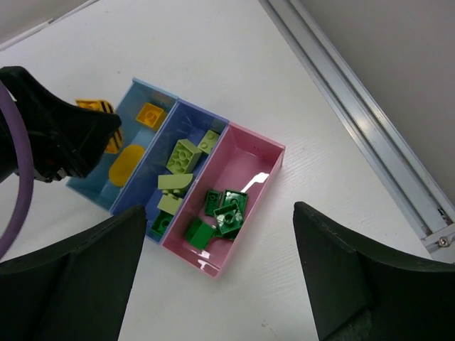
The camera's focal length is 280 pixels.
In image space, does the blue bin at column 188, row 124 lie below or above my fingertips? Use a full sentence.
In the 2D image, the blue bin at column 188, row 124 is above the fingertips.
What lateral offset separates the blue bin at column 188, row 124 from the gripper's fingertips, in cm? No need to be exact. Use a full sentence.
Lining my fingers up with the blue bin at column 188, row 124 takes a sideways move of 5 cm to the left.
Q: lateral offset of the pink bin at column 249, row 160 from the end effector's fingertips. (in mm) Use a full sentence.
Taken left-right from the claw, the pink bin at column 249, row 160 is located 35 mm to the right.
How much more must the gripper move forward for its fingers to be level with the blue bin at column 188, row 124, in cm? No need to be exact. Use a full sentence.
Along the gripper's pointing direction, the blue bin at column 188, row 124 lies ahead of the fingertips by 23 cm.
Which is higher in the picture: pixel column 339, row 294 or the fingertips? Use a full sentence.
The fingertips are higher in the picture.
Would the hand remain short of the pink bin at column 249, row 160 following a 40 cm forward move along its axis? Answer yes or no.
No
